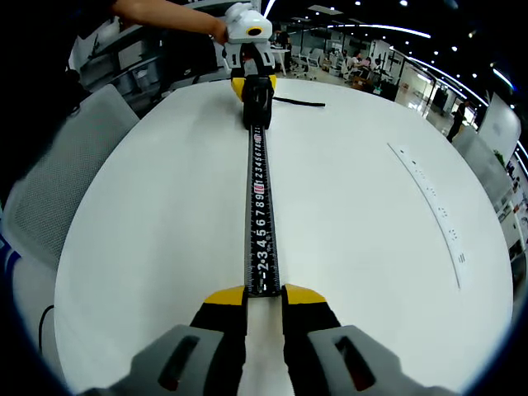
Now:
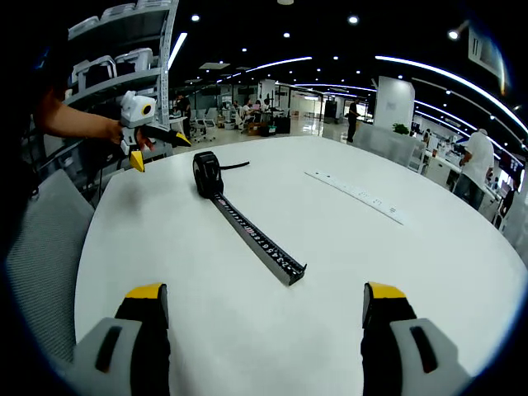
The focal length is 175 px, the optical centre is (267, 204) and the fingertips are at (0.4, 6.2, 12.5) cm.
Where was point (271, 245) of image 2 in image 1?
[268, 215]
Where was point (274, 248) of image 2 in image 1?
[267, 220]
